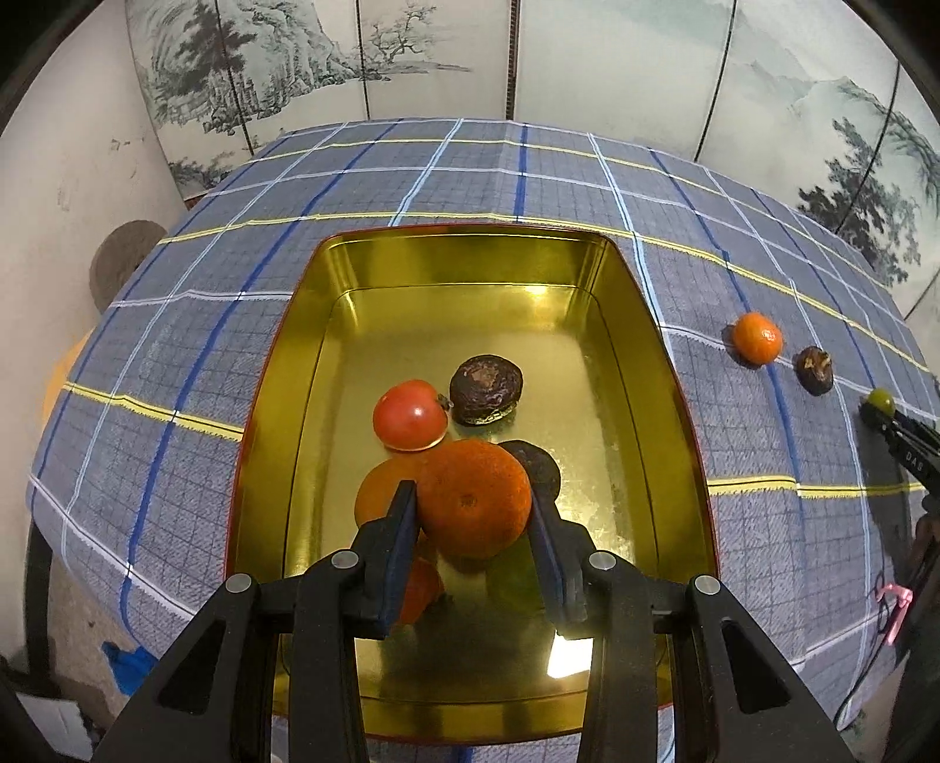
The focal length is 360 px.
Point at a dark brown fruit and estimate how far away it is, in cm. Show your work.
Location: (487, 382)
Endpoints: (449, 390), (521, 390)
Size in pixels = 521 - 449 = 72 px
Real size ≈ 3.3 cm
Depth = focal length · real size / size in pixels = 360 · 3.3 / 72 = 16.5 cm
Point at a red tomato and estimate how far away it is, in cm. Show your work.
Location: (409, 419)
Endpoints: (376, 433), (440, 404)
Size in pixels = √((440 - 376)² + (433 - 404)²) = 70 px
Real size ≈ 3.2 cm
Depth = focal length · real size / size in pixels = 360 · 3.2 / 70 = 16.5 cm
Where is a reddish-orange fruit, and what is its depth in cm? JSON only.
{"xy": [474, 493], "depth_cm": 9.9}
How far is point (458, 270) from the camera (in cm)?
21.9
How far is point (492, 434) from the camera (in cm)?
17.8
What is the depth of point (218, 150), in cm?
89.2
